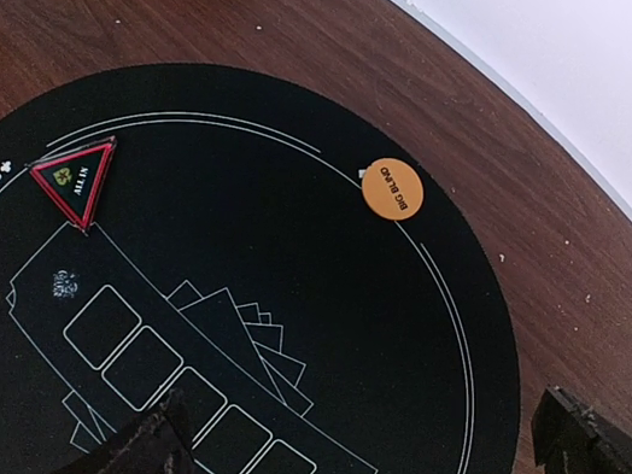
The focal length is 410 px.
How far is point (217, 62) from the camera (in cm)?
29.5
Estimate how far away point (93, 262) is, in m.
0.218
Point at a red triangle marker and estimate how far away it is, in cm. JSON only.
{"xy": [71, 176], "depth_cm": 22.6}
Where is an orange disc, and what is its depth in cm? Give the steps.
Position in the image: (393, 191)
Endpoints: (392, 158), (392, 220)
Apparent size = 220 − 158 = 62 px
Real size ≈ 4.8 cm
Depth = focal length × real size / apparent size = 410 × 4.8 / 62 = 31.7 cm
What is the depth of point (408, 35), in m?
0.373
